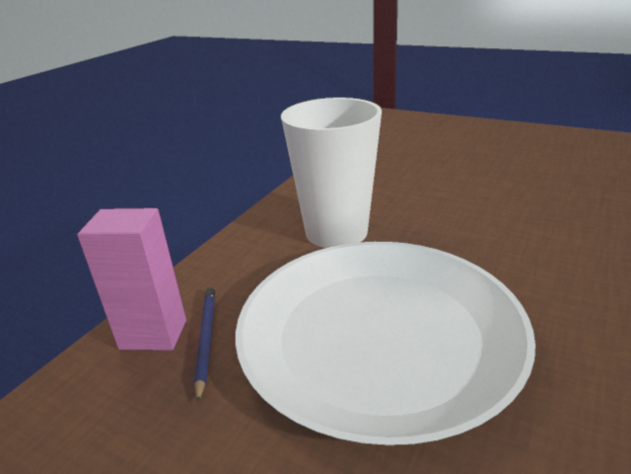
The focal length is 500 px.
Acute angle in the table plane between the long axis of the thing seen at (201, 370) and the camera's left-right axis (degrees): 84
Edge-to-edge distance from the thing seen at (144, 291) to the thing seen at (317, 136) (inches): 4.5
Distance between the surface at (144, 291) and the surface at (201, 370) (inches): 2.2
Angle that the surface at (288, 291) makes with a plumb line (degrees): 63
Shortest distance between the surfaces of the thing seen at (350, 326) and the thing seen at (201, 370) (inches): 0.8
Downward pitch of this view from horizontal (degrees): 31
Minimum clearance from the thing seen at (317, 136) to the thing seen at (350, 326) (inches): 0.6
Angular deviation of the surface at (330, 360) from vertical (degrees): 90
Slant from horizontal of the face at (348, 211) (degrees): 84
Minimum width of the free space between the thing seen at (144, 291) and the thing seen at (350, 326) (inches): 1.6
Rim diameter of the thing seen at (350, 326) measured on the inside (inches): 6.6
